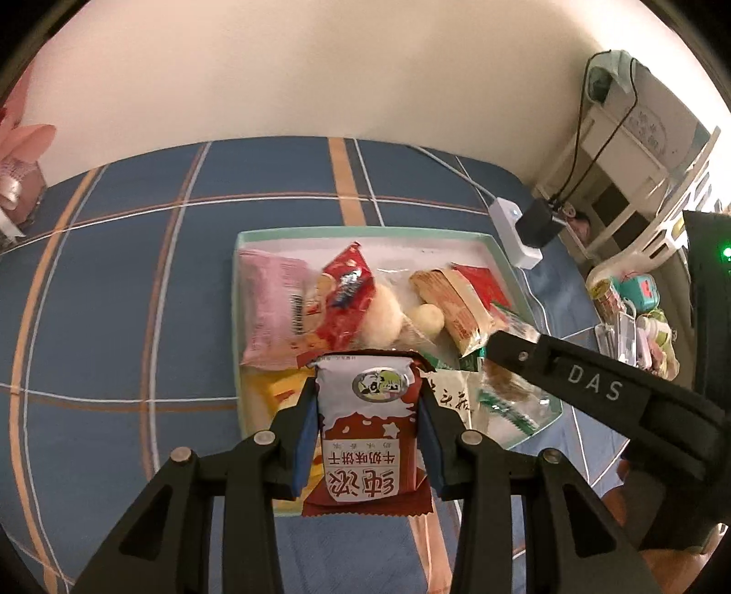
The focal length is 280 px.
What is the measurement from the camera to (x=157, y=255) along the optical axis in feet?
0.745

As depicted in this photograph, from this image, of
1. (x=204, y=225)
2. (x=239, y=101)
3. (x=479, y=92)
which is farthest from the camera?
(x=479, y=92)

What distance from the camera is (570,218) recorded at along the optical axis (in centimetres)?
53.1

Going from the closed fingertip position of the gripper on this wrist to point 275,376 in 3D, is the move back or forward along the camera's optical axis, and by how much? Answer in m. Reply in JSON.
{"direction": "forward", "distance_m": 0.059}

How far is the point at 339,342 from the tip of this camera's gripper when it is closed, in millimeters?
50

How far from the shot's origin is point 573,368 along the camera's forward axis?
0.235 ft

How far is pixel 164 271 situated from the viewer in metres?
0.223

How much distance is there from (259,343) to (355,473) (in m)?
0.116

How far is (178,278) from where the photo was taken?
223mm

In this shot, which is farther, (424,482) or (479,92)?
(479,92)

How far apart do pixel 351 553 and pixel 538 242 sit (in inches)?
16.12

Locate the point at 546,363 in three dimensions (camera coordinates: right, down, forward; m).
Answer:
(0.063, 0.017, 0.082)

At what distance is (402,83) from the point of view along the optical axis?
322 millimetres

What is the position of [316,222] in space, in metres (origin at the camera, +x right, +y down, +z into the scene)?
(-0.051, -0.099, 0.291)

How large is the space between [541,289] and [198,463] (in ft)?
1.362

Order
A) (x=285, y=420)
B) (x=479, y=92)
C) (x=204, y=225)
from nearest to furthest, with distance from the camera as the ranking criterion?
(x=285, y=420) < (x=204, y=225) < (x=479, y=92)

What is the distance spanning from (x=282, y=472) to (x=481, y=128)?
22.65 inches

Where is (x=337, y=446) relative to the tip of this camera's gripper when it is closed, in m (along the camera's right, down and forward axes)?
(-0.010, 0.018, -0.028)

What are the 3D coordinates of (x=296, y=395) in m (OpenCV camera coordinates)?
(-0.041, 0.050, 0.163)

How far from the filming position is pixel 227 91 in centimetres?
26.9

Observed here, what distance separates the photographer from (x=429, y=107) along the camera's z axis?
36.4cm

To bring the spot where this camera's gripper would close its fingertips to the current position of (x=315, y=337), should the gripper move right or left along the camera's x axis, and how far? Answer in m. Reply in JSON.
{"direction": "left", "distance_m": 0.031}

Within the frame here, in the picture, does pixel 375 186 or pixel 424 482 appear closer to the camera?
pixel 424 482

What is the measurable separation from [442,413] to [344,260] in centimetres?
12.9

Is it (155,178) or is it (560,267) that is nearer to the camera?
(155,178)

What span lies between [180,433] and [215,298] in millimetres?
121

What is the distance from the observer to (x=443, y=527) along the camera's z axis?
17.9cm
